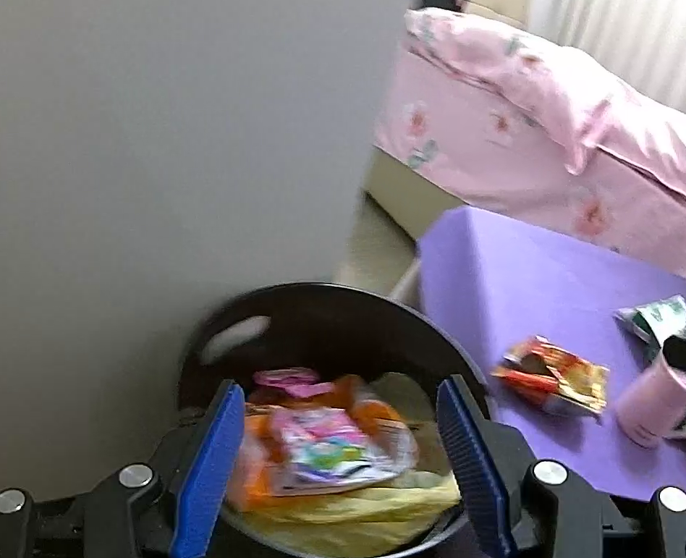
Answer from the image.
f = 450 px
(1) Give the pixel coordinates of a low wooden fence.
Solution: No low wooden fence in view.
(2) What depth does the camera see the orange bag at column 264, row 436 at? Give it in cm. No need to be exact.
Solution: 28
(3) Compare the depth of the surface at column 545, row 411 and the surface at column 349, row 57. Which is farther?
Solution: surface at column 545, row 411
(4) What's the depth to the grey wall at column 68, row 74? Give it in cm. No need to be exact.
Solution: 16
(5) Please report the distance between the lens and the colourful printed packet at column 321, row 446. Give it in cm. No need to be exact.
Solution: 27
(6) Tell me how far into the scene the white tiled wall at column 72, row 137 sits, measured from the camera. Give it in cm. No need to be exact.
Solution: White tiled wall not visible.
